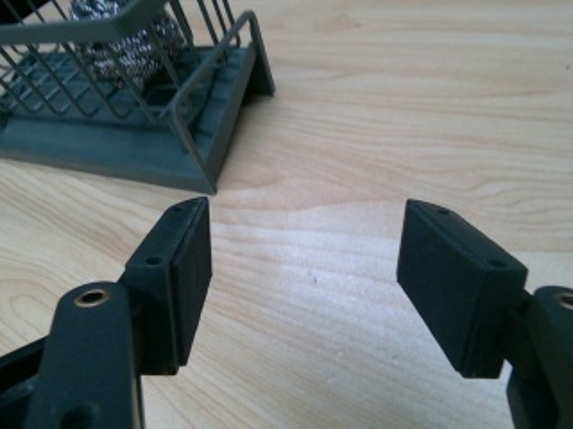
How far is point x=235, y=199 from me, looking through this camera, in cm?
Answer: 21.5 cm
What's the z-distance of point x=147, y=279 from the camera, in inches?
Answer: 2.8 in
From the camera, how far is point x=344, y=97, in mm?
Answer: 247 mm
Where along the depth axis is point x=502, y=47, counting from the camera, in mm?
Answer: 241 mm
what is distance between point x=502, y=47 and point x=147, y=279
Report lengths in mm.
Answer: 259 mm
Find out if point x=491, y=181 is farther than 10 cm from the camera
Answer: yes
